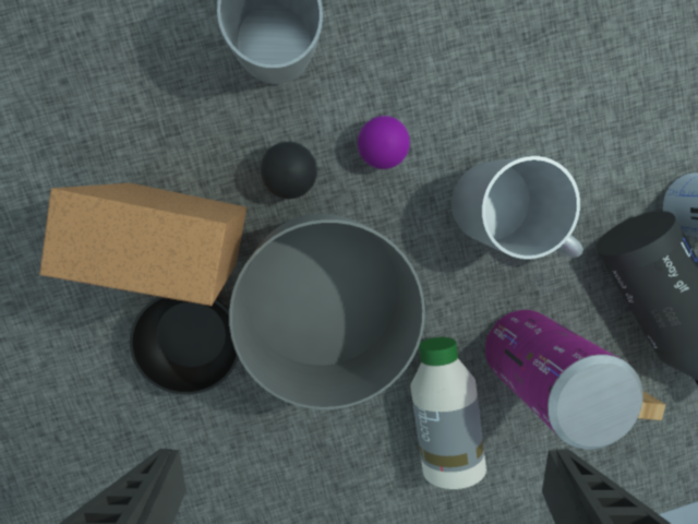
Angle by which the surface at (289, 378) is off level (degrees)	88°
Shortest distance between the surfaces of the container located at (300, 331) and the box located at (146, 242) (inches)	0.3 inches
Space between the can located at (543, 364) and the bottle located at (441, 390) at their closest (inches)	0.8 inches
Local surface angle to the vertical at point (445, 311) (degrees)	90°
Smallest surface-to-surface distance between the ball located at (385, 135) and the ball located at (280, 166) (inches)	1.3 inches
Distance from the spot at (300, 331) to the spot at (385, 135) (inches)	6.7 inches
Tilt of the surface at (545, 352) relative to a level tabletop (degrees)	90°
